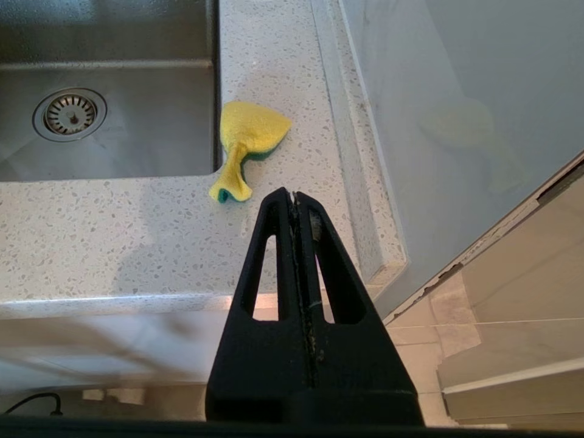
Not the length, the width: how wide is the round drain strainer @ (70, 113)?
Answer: 11.2 cm.
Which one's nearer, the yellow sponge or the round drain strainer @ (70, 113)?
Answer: The yellow sponge.
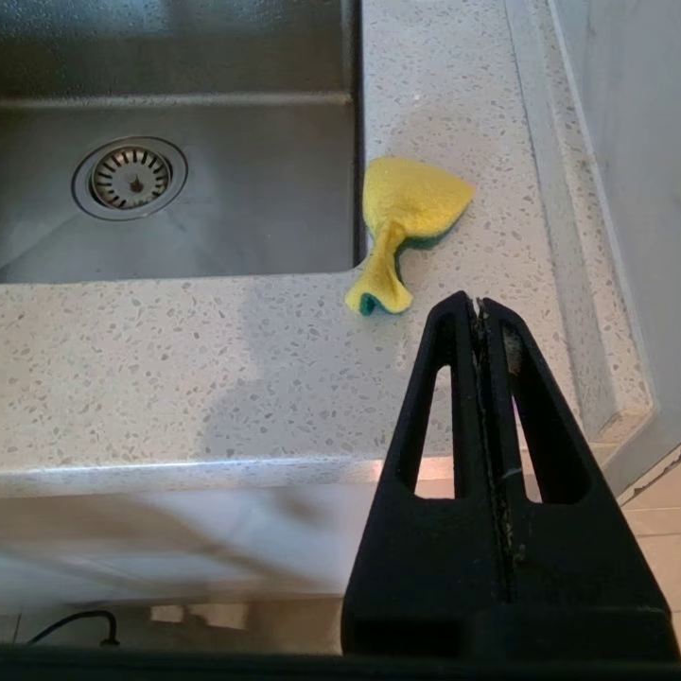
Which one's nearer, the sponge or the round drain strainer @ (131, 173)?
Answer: The sponge.
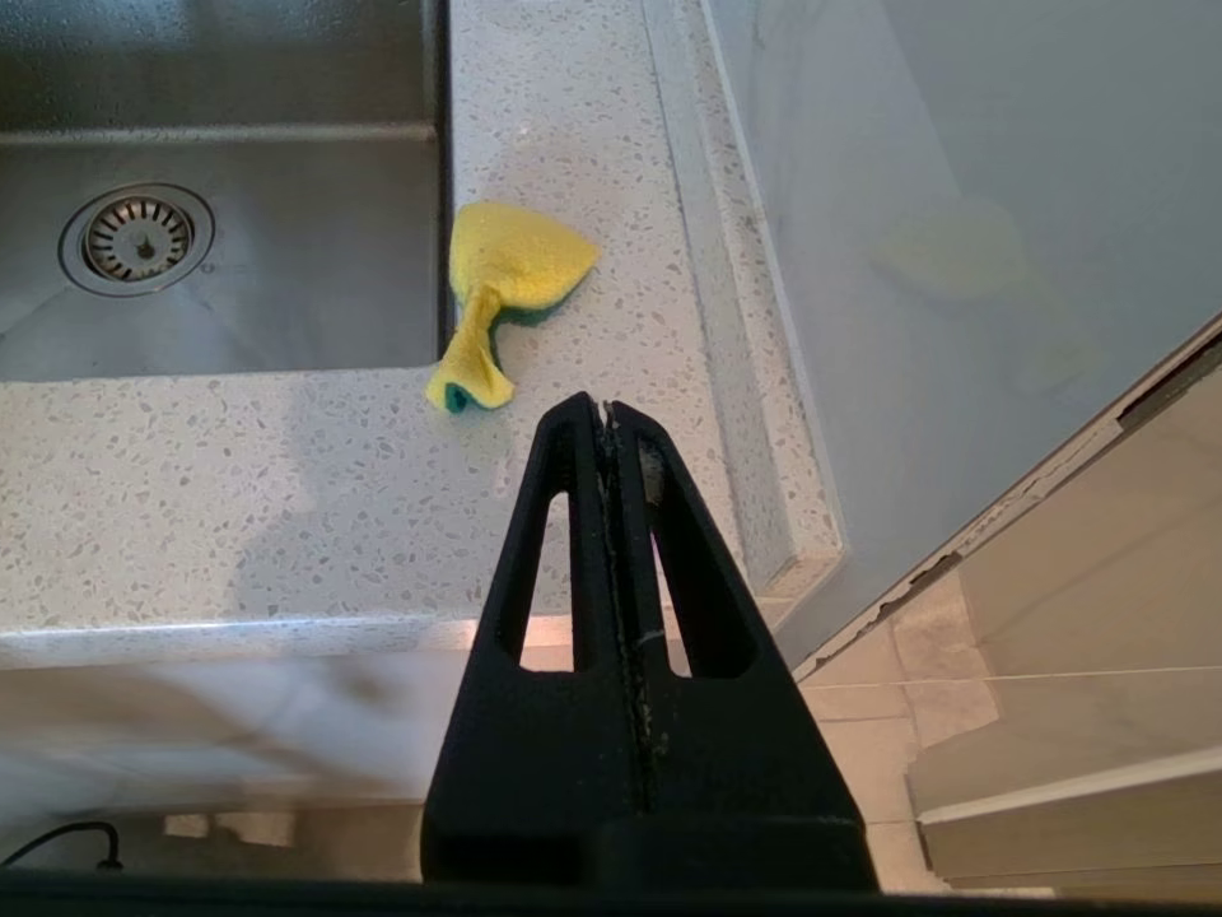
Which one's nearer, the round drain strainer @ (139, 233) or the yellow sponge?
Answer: The yellow sponge.
